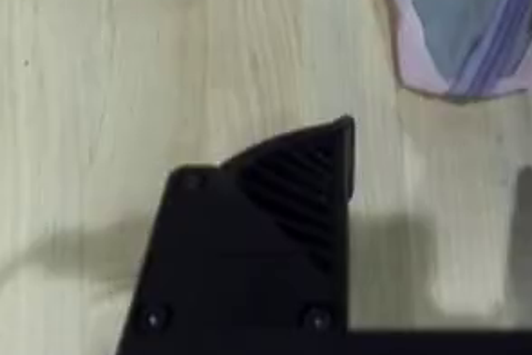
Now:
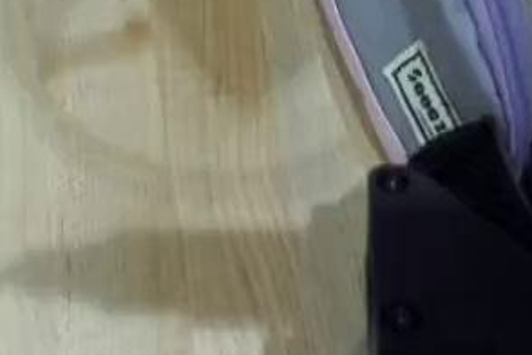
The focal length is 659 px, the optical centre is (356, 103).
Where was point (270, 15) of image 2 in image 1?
out of view
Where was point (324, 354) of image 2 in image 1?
hidden
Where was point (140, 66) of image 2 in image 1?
out of view
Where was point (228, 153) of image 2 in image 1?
out of view
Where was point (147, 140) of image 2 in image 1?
out of view
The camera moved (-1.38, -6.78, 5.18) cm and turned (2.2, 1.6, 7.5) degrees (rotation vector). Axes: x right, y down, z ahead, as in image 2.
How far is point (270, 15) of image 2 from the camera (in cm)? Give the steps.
Same point in image 1: out of view, so can't triangulate
Depth by eye ≈ 28.9 cm
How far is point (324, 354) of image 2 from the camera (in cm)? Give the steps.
Same point in image 1: hidden, so can't triangulate
Depth by eye ≈ 25.1 cm
